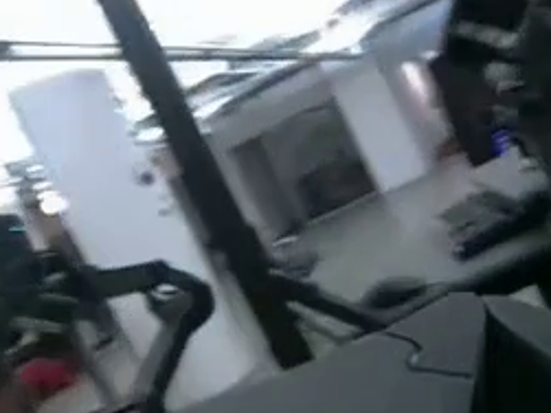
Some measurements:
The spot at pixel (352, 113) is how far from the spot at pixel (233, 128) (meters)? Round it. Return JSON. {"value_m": 0.85}
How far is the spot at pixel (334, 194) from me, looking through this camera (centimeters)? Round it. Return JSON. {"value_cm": 515}
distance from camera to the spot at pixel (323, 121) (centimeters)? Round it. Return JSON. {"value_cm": 515}
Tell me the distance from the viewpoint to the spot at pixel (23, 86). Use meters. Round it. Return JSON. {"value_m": 4.39}
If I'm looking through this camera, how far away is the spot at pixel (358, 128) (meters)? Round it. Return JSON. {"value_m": 5.14}
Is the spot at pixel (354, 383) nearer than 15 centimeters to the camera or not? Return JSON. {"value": true}
